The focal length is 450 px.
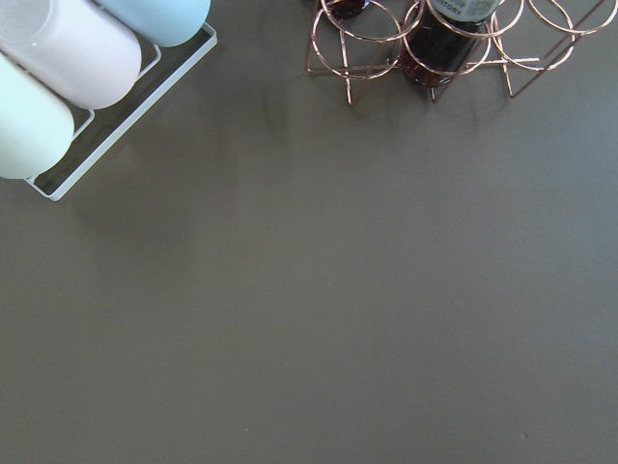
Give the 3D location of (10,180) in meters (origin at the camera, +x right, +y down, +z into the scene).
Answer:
(-0.278, -0.050, 0.415)

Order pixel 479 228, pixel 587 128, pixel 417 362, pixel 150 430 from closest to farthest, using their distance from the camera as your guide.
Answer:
1. pixel 150 430
2. pixel 417 362
3. pixel 479 228
4. pixel 587 128

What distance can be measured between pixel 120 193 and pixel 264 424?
0.249 m

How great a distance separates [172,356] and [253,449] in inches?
4.26

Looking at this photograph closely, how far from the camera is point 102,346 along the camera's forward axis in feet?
1.298

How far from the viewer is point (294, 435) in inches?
15.58

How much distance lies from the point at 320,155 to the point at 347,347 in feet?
0.615

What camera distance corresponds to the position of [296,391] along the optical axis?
0.403 m

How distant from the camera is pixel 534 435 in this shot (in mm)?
415

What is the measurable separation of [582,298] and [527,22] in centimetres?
30.3

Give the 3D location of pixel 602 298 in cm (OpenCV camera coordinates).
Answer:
(29.1, 6.3, 44.6)

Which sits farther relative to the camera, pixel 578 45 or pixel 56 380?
pixel 578 45

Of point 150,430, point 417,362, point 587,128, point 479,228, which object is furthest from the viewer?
point 587,128

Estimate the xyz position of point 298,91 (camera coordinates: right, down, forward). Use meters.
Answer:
(-0.011, -0.146, 0.457)

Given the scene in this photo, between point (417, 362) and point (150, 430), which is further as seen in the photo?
point (417, 362)

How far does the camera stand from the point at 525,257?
0.446 m

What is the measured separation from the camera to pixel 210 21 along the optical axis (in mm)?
461

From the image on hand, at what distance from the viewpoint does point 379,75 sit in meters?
0.462

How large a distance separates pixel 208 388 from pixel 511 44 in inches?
18.48

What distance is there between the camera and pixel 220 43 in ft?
1.505

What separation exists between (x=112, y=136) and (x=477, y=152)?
1.185 ft

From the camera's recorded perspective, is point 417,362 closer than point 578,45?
Yes

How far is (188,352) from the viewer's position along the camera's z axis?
401mm
